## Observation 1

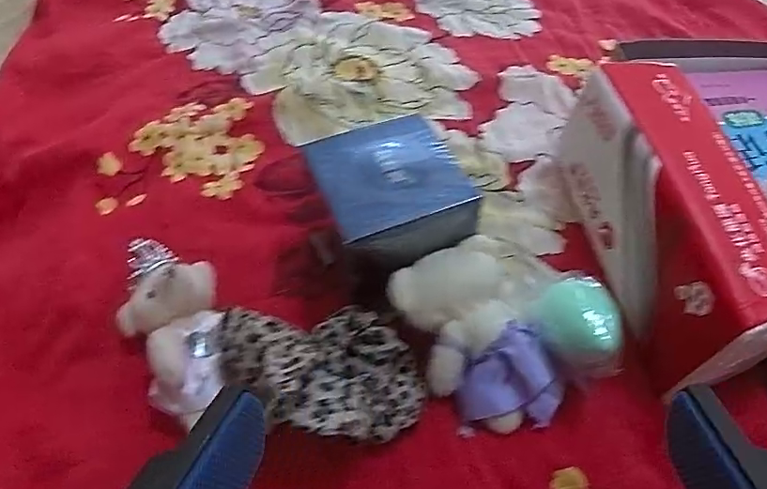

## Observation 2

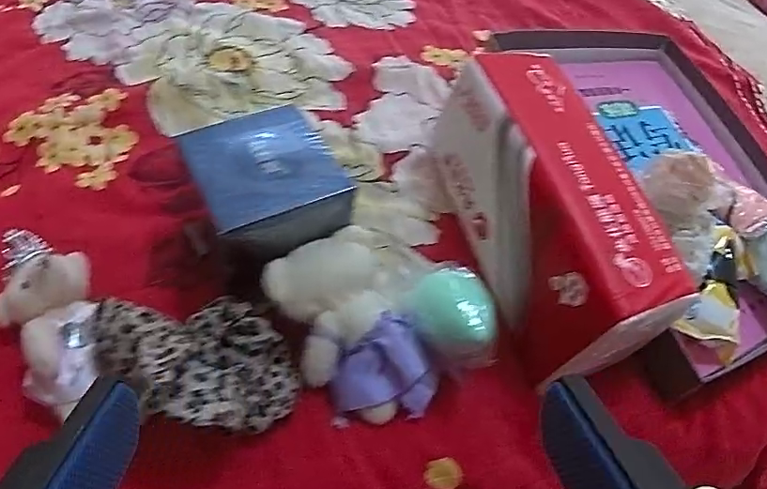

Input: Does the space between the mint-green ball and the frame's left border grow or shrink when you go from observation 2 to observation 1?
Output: grow
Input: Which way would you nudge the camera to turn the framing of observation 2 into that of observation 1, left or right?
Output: left
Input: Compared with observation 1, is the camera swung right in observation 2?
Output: yes
